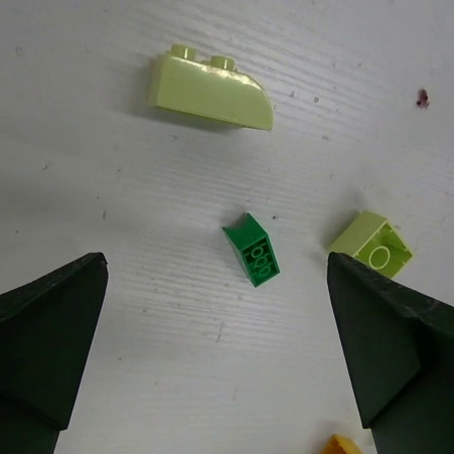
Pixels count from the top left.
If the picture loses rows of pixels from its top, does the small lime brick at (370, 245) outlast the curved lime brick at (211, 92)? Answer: yes
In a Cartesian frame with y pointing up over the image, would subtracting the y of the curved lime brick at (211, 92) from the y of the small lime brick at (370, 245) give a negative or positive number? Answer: negative
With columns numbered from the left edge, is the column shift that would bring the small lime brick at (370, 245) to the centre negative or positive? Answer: negative
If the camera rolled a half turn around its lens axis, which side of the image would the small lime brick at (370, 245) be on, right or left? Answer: left
